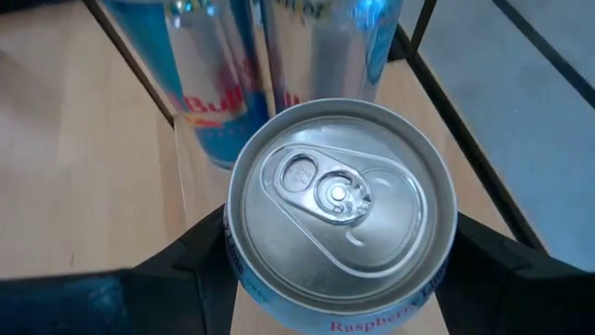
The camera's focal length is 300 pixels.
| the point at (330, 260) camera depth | 7.3 cm |
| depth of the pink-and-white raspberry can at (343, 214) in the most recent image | 7.6 cm |
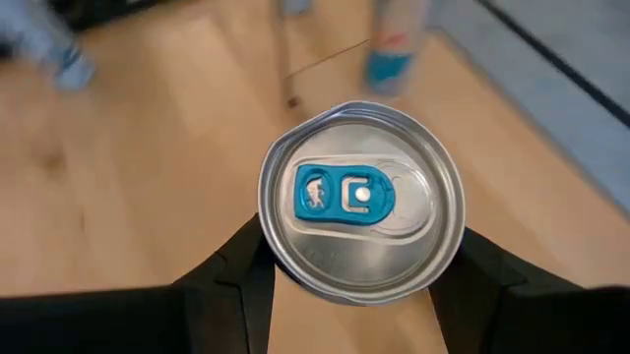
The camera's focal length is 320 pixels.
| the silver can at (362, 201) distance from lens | 8.3 cm |
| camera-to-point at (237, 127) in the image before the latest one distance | 16.3 cm |
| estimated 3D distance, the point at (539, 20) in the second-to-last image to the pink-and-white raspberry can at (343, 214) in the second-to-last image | 191.9 cm |
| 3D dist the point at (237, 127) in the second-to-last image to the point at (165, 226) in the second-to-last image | 13.1 cm |
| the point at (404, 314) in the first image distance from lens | 7.2 cm |
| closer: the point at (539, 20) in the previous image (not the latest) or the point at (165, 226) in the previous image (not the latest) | The point at (165, 226) in the previous image (not the latest) |
